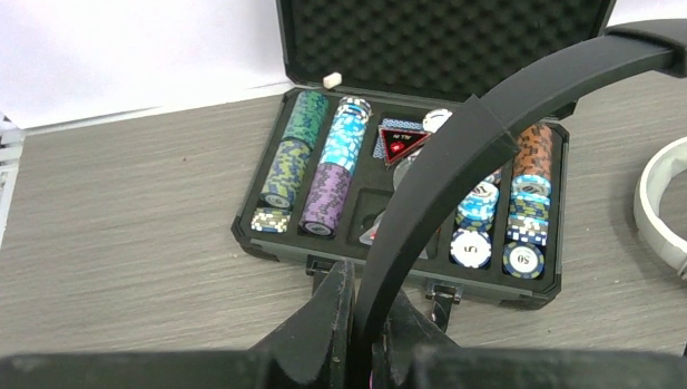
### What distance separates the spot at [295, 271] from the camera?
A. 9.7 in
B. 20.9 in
B. 20.9 in

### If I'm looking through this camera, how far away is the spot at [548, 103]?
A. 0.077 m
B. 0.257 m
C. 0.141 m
A. 0.077 m

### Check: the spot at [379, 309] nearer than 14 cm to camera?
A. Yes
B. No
A. Yes

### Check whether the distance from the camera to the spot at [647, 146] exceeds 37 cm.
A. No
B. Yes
B. Yes

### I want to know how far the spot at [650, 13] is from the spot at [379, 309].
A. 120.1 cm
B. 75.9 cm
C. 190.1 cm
B. 75.9 cm

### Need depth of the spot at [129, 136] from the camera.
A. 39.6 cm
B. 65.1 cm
B. 65.1 cm

